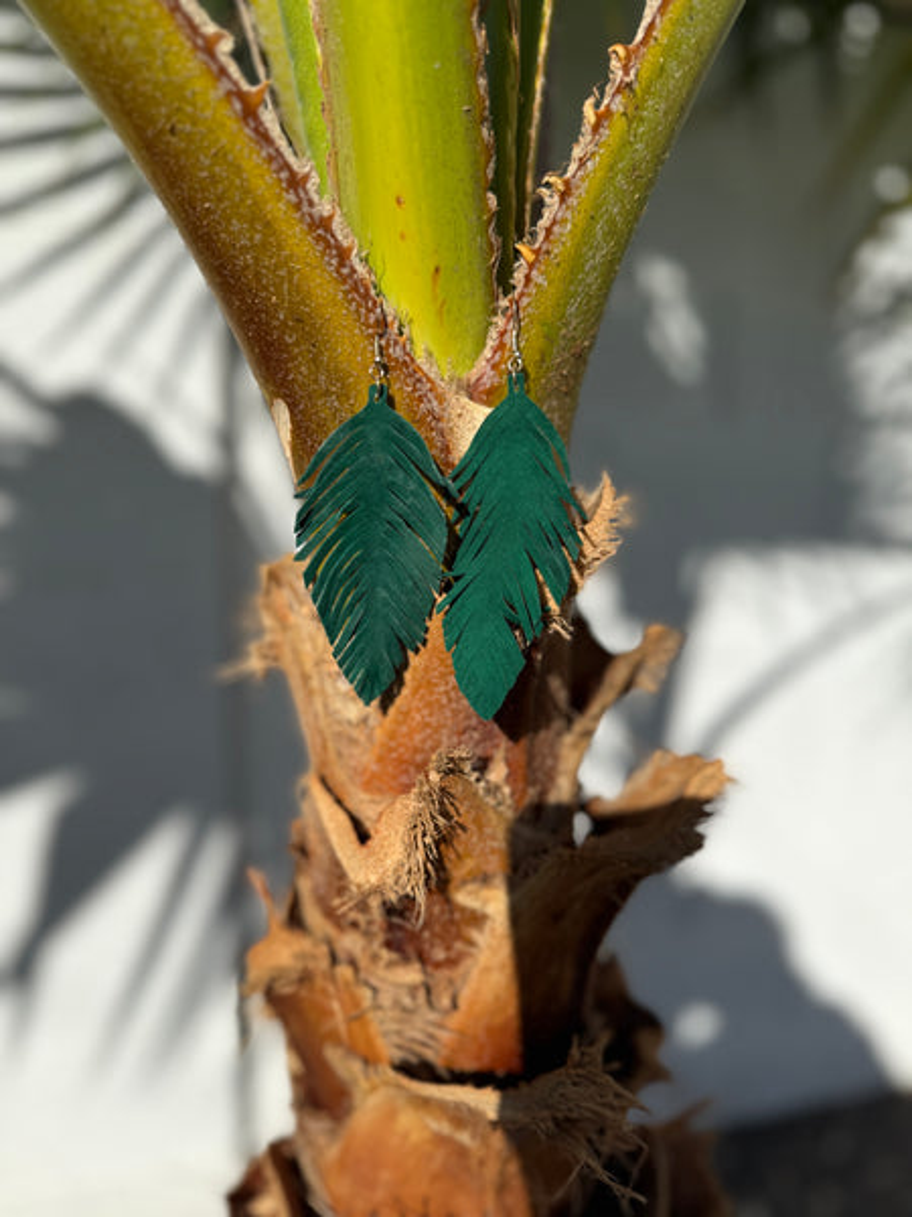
width of the green leather earring at (509,540): 2.7 cm.
physical length of the green leather earring at (509,540): 9.3 cm.
estimated depth of the silver ear wire at (515,349): 35.8 cm.
distance from camera to the green leather earring at (509,540): 35.3 cm.
